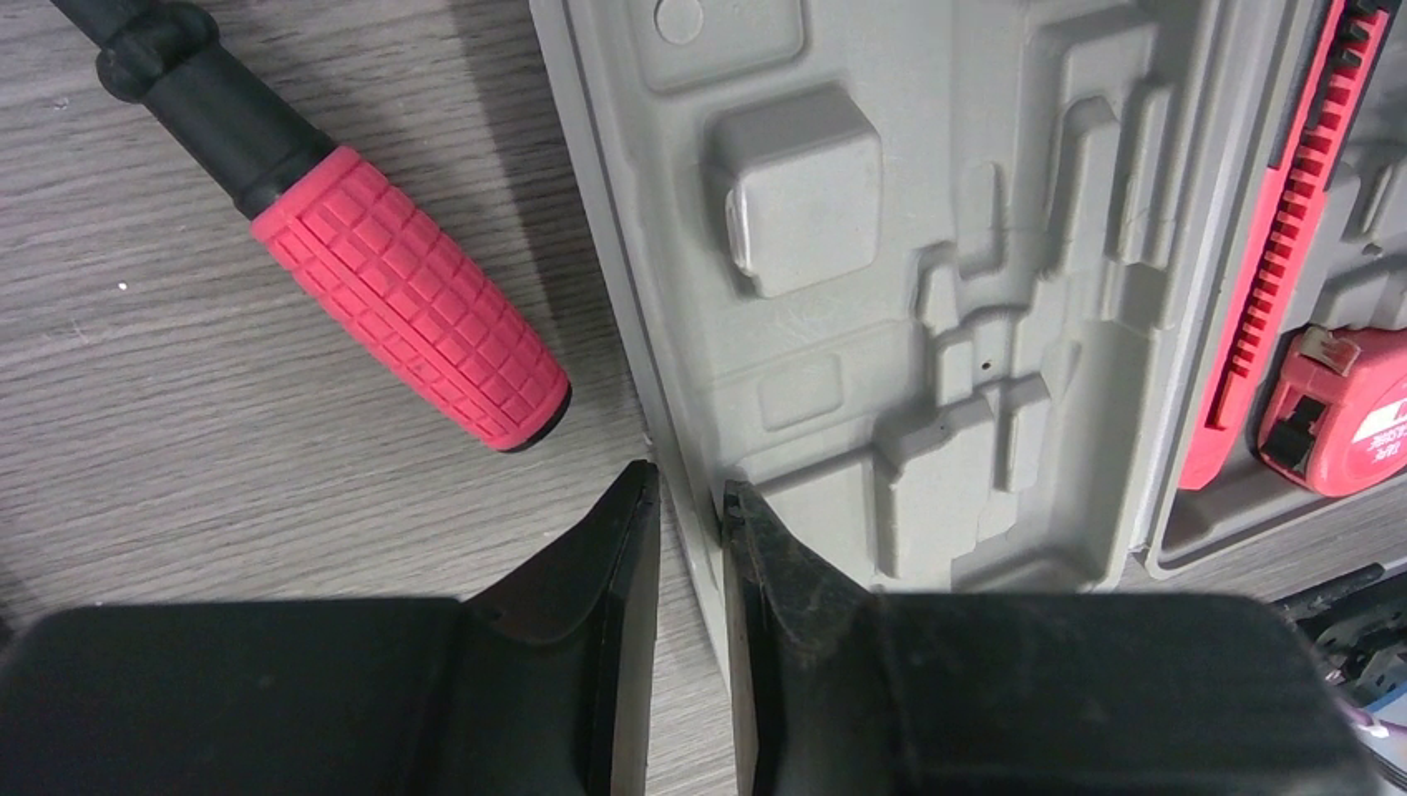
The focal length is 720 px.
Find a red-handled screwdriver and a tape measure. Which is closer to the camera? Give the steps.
Red-handled screwdriver: pixel (364, 249), depth ≈ 10.3 cm
Tape measure: pixel (1331, 440), depth ≈ 20.2 cm
Comparison: 10.3 < 20.2
Closer: red-handled screwdriver
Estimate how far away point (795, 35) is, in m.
0.12
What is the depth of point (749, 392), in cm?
15.4
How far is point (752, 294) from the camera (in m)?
0.14
